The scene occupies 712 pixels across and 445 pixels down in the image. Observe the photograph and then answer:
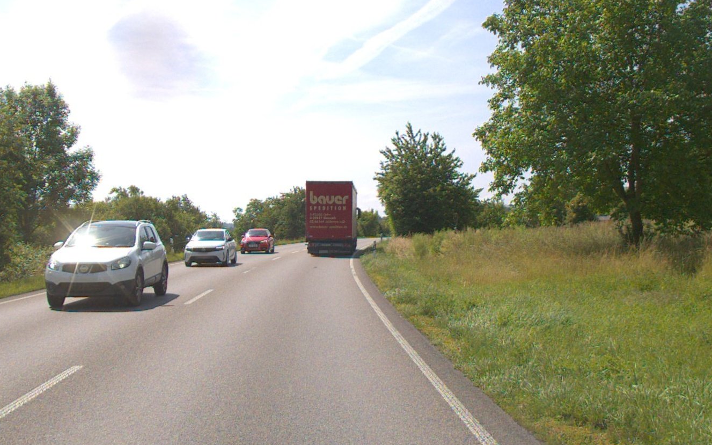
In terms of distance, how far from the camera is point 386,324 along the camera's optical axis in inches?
561

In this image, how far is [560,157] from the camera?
25713 mm

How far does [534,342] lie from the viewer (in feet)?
35.5

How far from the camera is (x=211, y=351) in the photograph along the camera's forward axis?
424 inches

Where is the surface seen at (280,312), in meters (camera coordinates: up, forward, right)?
(-1.58, 15.91, -1.39)

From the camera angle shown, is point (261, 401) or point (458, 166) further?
point (458, 166)

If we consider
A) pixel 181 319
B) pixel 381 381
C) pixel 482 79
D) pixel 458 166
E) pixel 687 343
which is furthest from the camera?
pixel 458 166

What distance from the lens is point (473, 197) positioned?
231ft

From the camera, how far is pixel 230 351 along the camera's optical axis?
10.8 m

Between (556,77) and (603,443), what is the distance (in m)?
25.6

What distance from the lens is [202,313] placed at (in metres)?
15.5

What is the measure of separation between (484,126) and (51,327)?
20.3 m

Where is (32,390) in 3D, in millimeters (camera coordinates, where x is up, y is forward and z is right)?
(-1519, 8071, -3072)

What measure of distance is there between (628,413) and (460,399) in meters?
1.63

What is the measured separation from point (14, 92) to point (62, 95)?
113 inches

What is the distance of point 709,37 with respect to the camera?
2762cm

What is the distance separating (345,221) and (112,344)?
35403 mm

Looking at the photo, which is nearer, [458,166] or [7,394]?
[7,394]

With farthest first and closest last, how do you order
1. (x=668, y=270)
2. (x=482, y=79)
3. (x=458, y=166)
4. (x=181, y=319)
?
(x=458, y=166), (x=482, y=79), (x=668, y=270), (x=181, y=319)

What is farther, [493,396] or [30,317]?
[30,317]

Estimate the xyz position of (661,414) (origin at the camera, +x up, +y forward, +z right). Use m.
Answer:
(-1.39, 6.68, 2.31)

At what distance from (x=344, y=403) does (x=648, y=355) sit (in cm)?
352

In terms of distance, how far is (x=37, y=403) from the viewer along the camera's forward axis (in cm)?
742
